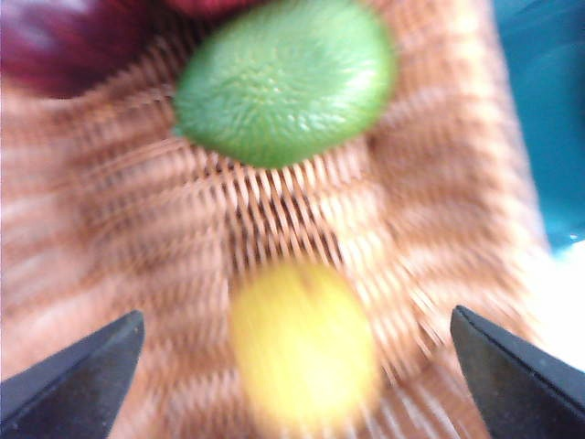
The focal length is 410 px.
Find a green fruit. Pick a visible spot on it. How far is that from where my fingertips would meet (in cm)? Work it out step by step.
Where the fingertips would meet: at (302, 319), depth ≈ 12.3 cm
Green fruit: at (284, 82), depth ≈ 14.3 cm
Ahead = object depth − fingertip depth = 14.3 − 12.3 = 2.0 cm
Right of the fingertips ≈ -0.6 cm
Down from the fingertips ≈ -7.7 cm
Straight-line distance = √(ahead² + right² + down²) = √(2.0² + (-0.6)² + (-7.7)²) = 8.0 cm
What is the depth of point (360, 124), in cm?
15.8
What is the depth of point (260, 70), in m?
0.142
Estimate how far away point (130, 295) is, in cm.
19.7
